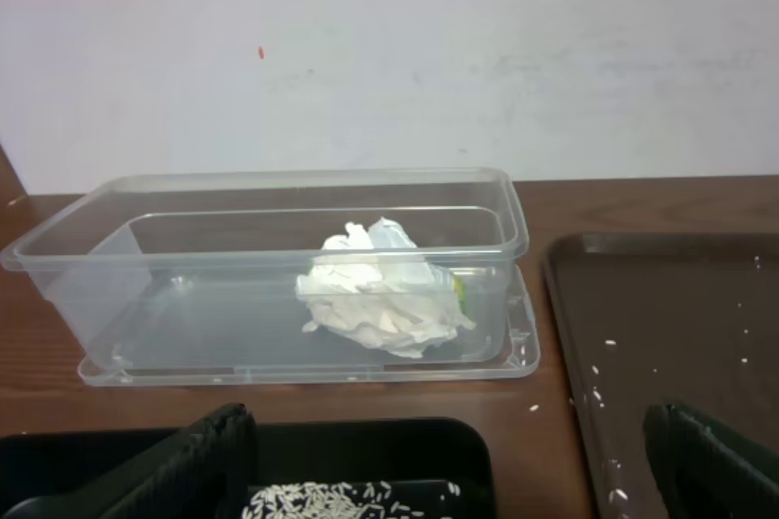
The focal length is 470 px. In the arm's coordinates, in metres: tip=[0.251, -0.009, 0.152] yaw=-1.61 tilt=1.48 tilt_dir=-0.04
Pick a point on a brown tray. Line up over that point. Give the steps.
Brown tray: at (743, 325)
Going straight down, the gripper lands: below the image
Offset right in the image ≈ 0.229 m
Offset up in the image ≈ 0.218 m
Image right, in the arm's axes = (cos(yaw), sin(yaw)) = (cos(-1.61), sin(-1.61)) = (-0.039, -0.999)
Image up, in the arm's axes = (-sin(yaw), cos(yaw)) = (0.999, -0.039)
Move = offset right * image right + offset up * image up = 0.229 * (-0.039, -0.999) + 0.218 * (0.999, -0.039) = (0.209, -0.237) m
Target = tip + move = (0.251, -0.009) + (0.209, -0.237) = (0.460, -0.246) m
Distance to move = sqrt(0.209^2 + (-0.237)^2) = 0.316 m
Lined up to begin with (within 0.02 m)? 0.316 >= 0.02, so no
